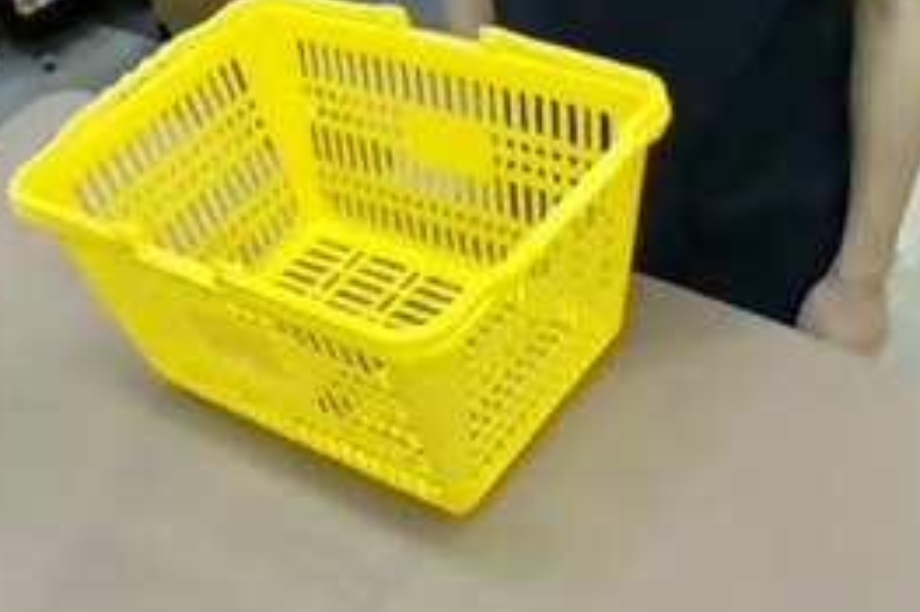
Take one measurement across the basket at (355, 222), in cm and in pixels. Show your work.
Actual size ≈ 27.7 cm
Edge pixels: (241, 415), (423, 32)
Apparent size = √((423 - 241)² + (415 - 32)²) = 424 px
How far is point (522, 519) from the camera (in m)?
0.764
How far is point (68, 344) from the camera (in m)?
0.940
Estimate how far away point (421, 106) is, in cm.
82.8
